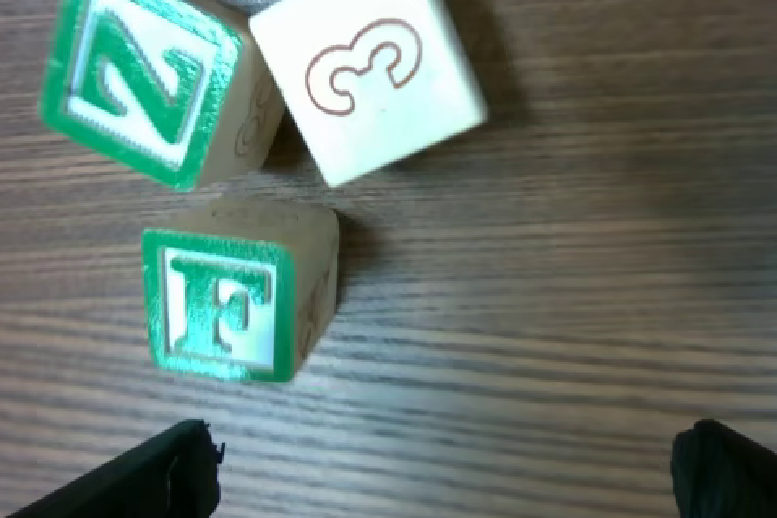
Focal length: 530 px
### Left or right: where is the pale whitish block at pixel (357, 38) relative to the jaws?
Left

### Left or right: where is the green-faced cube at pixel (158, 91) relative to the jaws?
Left

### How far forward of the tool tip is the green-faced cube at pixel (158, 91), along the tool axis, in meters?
0.020 m

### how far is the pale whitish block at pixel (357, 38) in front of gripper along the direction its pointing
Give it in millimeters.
19 mm

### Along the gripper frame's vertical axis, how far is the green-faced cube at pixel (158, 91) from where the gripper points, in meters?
0.059 m up

